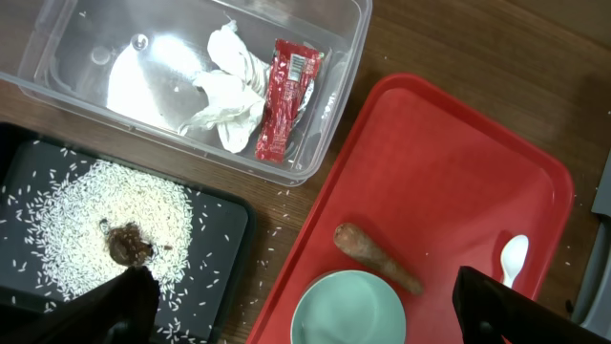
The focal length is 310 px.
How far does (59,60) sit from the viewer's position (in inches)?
12.89

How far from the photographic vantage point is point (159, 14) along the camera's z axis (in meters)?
0.345

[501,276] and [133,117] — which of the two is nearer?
[133,117]

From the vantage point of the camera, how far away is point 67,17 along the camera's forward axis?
1.085ft

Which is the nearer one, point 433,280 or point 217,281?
point 217,281

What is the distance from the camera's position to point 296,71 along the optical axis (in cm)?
34.0

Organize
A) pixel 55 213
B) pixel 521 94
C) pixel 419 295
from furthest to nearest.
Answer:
pixel 521 94
pixel 419 295
pixel 55 213

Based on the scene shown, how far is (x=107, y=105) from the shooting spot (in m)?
0.332

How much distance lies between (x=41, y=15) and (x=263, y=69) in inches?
9.40

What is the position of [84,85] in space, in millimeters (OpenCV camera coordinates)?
(-238, -94, 330)

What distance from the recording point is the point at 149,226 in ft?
1.075

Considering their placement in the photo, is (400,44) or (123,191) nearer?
(123,191)

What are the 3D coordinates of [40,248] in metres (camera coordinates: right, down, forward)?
(-0.271, 0.077, 0.313)

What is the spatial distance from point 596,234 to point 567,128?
147 millimetres

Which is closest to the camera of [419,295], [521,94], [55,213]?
[55,213]

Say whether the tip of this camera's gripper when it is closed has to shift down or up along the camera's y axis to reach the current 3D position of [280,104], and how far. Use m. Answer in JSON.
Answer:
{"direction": "up", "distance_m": 0.108}

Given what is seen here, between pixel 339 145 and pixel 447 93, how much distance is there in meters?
0.148

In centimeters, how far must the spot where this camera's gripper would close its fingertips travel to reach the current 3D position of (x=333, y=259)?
27.0

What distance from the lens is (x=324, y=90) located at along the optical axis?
35.8cm

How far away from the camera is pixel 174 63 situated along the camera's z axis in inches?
13.54

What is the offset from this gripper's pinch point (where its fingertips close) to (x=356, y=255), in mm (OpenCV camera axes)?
(56, 55, 239)

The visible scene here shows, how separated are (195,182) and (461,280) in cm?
30.0

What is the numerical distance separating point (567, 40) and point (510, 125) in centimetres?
15.4

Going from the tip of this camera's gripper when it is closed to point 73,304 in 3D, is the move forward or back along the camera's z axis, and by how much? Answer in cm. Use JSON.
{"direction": "back", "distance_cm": 2.8}

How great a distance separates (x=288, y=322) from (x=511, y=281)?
0.904 feet

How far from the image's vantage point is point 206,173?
343mm

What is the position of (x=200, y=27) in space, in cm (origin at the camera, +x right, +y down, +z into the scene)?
(-12.0, -16.6, 35.0)
